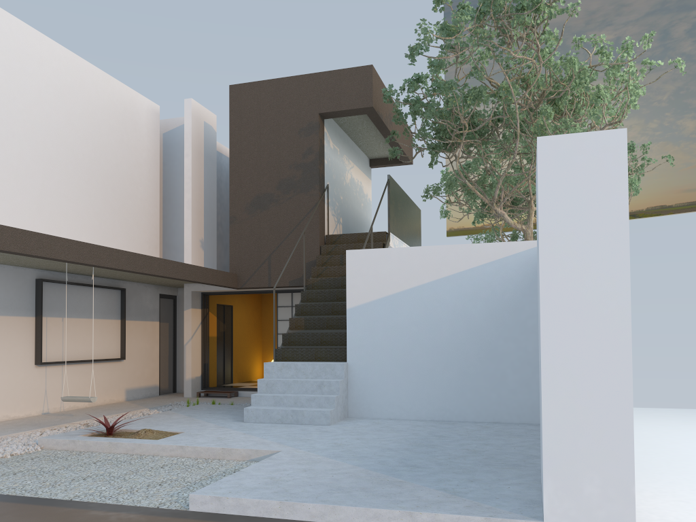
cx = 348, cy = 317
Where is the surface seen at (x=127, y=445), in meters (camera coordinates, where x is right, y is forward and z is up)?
(-2.28, 6.20, -1.32)

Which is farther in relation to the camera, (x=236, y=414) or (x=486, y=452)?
(x=236, y=414)

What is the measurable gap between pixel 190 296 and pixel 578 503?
934 centimetres

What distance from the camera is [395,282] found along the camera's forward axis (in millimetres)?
7880

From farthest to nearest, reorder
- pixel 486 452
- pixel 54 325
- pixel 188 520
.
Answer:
1. pixel 54 325
2. pixel 188 520
3. pixel 486 452

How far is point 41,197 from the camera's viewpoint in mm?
9087

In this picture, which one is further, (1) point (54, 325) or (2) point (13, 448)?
(1) point (54, 325)

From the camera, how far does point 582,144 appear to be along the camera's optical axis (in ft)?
11.4

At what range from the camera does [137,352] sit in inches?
443

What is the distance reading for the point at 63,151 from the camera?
9539 millimetres

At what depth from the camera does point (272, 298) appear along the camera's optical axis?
1449 centimetres

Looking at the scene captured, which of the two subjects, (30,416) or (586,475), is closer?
(586,475)

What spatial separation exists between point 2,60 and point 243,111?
3895 mm

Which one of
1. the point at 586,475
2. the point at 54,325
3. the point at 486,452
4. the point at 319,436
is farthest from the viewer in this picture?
the point at 54,325

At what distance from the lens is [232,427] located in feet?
23.5

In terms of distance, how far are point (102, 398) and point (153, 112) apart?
566cm

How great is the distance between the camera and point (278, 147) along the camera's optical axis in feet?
35.3

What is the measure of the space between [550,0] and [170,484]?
6.87 meters

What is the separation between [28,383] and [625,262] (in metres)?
8.37

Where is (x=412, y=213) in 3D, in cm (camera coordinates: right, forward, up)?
(135, 1264, 220)

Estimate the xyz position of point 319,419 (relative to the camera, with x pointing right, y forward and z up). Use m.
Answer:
(-0.34, 7.33, -1.24)

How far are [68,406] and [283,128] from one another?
19.5 feet

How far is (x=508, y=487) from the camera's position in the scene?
167 inches
